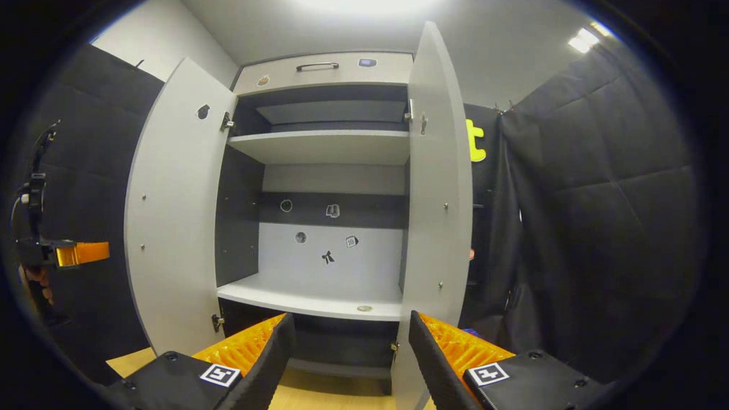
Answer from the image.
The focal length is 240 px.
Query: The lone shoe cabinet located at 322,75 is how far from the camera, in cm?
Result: ~49.5 centimetres
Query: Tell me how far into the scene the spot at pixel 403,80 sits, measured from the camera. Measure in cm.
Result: ~48.2 centimetres
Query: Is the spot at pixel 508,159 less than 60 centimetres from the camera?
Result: no
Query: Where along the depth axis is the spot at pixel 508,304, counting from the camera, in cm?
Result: ~76.6 centimetres
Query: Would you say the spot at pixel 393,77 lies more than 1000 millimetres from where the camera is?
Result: no
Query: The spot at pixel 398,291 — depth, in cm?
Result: ~63.7 centimetres
